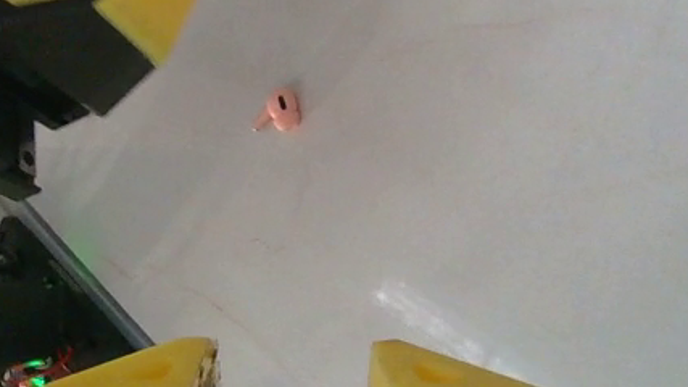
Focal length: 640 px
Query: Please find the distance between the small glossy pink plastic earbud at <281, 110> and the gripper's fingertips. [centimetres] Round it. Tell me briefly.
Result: The small glossy pink plastic earbud at <281, 110> lies roughly 24 cm from the fingertips.
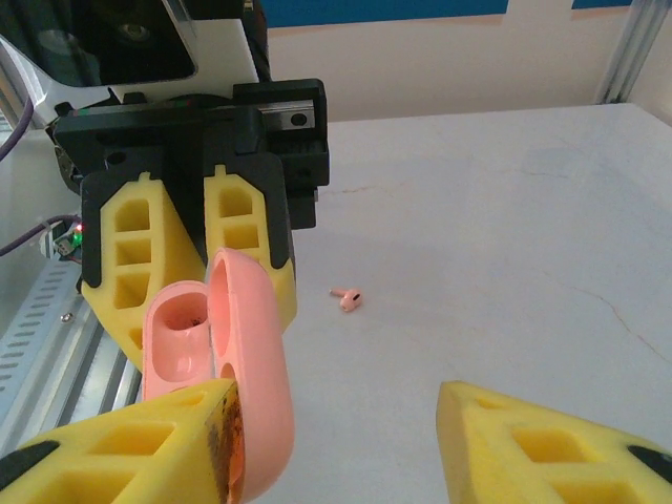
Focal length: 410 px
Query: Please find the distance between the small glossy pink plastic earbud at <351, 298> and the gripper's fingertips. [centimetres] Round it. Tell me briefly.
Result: The small glossy pink plastic earbud at <351, 298> lies roughly 28 cm from the fingertips.
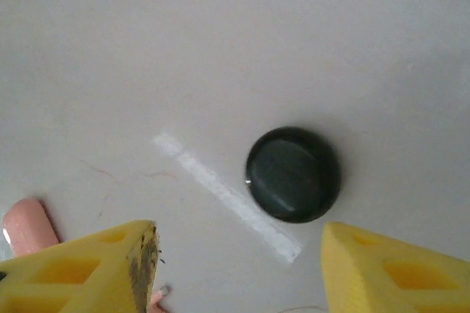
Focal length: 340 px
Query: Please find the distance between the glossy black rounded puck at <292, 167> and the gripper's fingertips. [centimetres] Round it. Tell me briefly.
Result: The glossy black rounded puck at <292, 167> lies roughly 8 cm from the fingertips.
